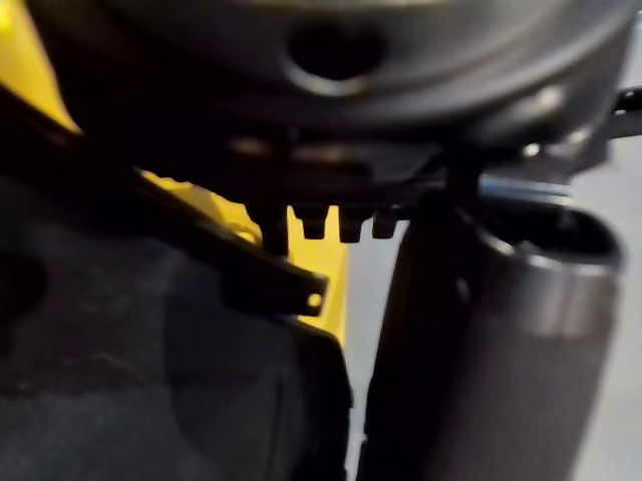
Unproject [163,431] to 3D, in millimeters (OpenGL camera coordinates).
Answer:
(-53, -54, -94)

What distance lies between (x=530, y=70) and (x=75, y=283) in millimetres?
113

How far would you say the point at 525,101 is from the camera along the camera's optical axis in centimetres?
4.5

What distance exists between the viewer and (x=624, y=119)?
0.304 metres

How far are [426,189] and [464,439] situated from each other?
48 mm

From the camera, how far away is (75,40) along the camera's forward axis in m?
0.041

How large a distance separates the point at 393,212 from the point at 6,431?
0.370 feet

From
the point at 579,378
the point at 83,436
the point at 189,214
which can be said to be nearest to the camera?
the point at 579,378

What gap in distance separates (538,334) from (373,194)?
4.0cm

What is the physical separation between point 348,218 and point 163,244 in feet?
0.214

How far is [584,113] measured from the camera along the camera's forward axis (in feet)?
0.159

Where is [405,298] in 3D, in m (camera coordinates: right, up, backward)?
(0.015, -0.008, -0.063)

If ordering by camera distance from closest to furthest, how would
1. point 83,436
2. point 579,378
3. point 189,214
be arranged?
point 579,378, point 83,436, point 189,214

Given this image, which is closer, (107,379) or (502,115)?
(502,115)

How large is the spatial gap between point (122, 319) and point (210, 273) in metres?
0.032

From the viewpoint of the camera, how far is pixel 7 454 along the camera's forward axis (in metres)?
0.066

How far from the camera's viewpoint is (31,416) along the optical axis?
0.071 metres

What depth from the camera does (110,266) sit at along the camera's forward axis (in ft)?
0.300

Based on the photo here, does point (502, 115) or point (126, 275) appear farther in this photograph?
point (126, 275)

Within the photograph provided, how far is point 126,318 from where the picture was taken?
0.301 ft

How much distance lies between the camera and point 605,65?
4.3 centimetres

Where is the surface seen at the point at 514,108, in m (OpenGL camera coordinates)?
(0.028, 0.023, -0.046)

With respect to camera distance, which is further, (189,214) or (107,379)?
(189,214)
